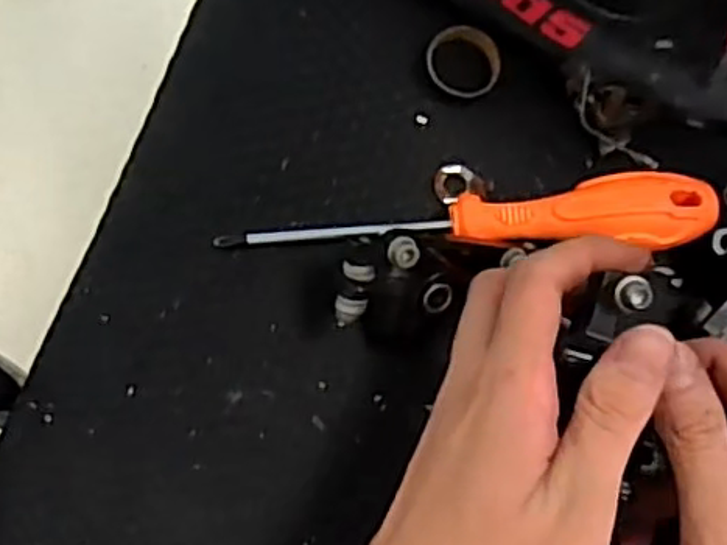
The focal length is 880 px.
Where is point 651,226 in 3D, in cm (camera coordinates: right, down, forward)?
(11.4, -1.8, 35.2)

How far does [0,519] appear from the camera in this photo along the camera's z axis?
1.149ft

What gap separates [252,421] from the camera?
355 millimetres

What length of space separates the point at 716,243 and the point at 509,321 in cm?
12.6

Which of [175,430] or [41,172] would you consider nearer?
[175,430]

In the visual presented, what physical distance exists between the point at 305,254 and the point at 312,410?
64 mm

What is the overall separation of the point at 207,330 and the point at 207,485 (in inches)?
2.43

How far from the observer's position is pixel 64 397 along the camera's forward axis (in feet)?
1.174

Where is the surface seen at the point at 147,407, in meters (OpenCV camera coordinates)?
(-0.087, 0.054, 0.353)

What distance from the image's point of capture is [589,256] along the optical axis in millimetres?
288

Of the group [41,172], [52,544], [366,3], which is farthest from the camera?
[41,172]

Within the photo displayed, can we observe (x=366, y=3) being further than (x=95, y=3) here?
No

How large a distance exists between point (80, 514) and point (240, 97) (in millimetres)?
186

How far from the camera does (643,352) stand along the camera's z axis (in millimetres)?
260

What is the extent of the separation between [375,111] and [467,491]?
187 mm

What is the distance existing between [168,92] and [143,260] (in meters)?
0.081

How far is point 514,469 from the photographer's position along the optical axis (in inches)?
9.98

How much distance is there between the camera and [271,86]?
0.385 m

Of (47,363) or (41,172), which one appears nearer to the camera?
(47,363)

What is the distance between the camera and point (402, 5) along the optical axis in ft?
1.278

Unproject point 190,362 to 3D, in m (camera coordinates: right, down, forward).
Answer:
(-0.071, 0.037, 0.358)

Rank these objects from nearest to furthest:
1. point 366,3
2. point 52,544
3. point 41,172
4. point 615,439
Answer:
point 615,439 < point 52,544 < point 366,3 < point 41,172

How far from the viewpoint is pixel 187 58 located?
393 millimetres
